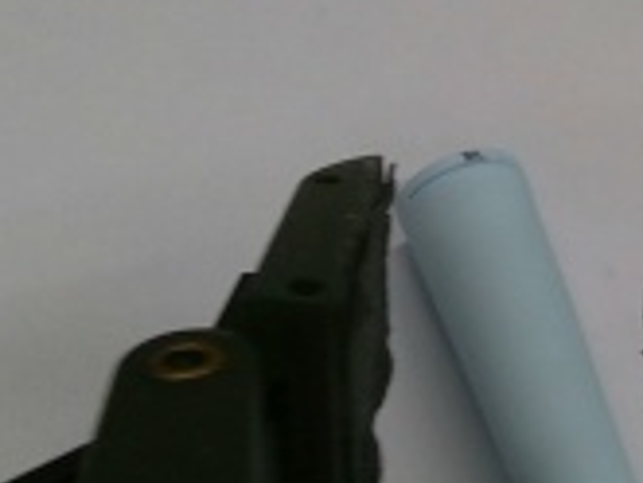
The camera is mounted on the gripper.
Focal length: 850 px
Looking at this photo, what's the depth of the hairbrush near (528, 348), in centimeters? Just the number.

17.2

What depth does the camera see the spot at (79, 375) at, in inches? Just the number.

7.4

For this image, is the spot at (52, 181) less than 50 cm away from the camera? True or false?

true

